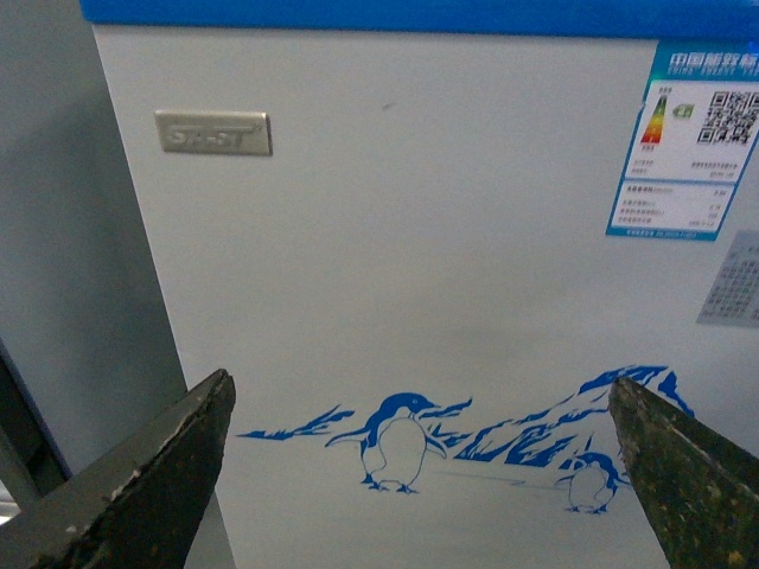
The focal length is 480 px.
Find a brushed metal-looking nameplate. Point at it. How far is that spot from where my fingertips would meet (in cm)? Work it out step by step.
Where the fingertips would meet: pixel (420, 390), depth ≈ 10.2 cm
Brushed metal-looking nameplate: pixel (214, 132), depth ≈ 28.3 cm
Forward = object depth − fingertip depth = 28.3 − 10.2 = 18.1 cm
Right of the fingertips ≈ -10.8 cm
Down from the fingertips ≈ -11.7 cm
Distance = √(forward² + right² + down²) = √(18.1² + (-10.8)² + (-11.7)²) = 24.1 cm
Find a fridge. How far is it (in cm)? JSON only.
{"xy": [416, 261], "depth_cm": 31.2}
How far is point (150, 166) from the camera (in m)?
0.300
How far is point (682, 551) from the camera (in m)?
0.080
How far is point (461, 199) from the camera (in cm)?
28.8
